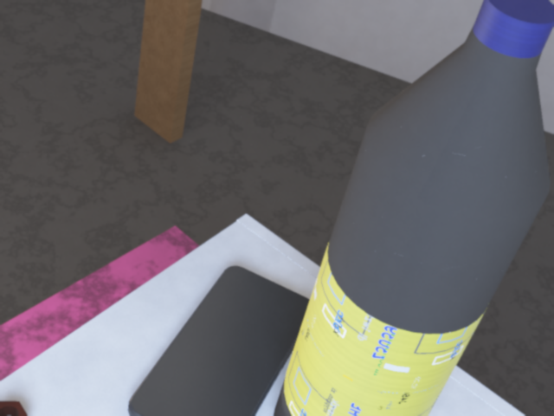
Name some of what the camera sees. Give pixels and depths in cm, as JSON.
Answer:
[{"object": "phone", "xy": [225, 350], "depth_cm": 57.1}]

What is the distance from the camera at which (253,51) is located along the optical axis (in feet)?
10.414

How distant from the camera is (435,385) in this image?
0.457 meters

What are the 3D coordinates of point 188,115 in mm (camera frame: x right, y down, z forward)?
(-291, -303, 2815)

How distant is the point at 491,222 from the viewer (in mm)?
367

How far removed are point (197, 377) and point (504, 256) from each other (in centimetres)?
23.9

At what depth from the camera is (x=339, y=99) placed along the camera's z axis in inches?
120.21

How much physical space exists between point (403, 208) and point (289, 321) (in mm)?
244

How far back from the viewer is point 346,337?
0.436 m

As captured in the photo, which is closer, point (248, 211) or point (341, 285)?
point (341, 285)

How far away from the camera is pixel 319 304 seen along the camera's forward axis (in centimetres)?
45.2

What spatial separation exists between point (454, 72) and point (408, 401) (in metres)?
0.187

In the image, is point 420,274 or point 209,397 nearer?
point 420,274

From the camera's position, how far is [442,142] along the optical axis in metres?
0.360

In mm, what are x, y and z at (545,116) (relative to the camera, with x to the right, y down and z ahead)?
(978, -332, 3122)

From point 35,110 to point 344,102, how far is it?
3.479 ft

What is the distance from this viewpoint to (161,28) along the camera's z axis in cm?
248.3

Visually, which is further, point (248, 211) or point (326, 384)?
point (248, 211)
